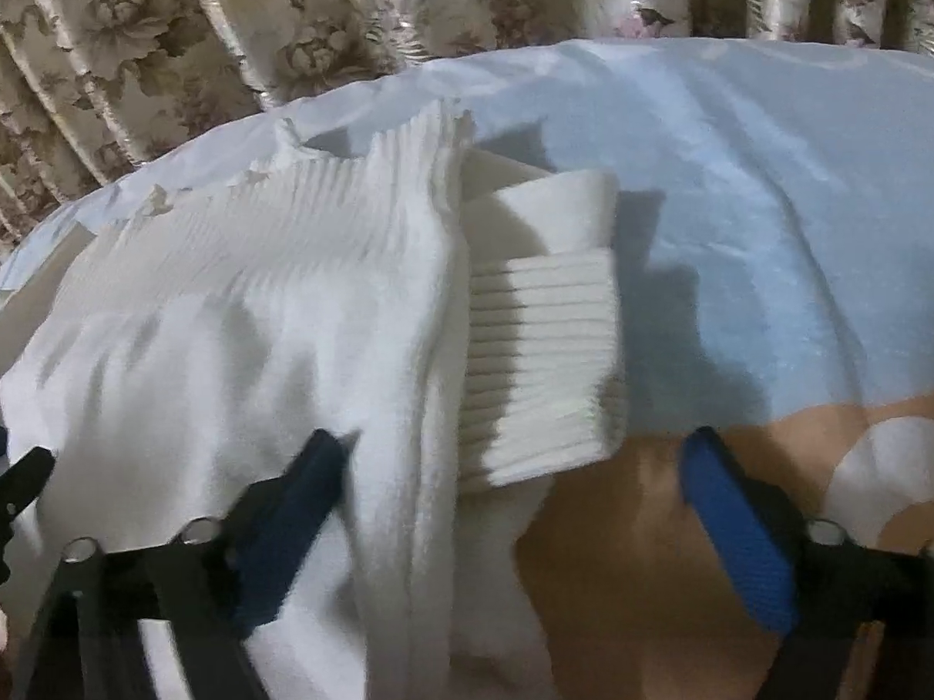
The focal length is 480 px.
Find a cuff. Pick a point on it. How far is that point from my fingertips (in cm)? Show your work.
Where the fingertips would meet: pixel (512, 441), depth ~ 12.9 cm
Cuff: pixel (545, 373), depth ~ 10.8 cm
Ahead = object depth - fingertip depth = 10.8 - 12.9 = -2.1 cm
Right of the fingertips ~ 0.8 cm
Down from the fingertips ~ -2.2 cm
Straight-line distance = sqrt(ahead**2 + right**2 + down**2) = sqrt((-2.1)**2 + 0.8**2 + (-2.2)**2) = 3.1 cm
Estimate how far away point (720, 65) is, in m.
0.209
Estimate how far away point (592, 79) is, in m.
0.221
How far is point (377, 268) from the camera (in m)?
0.135
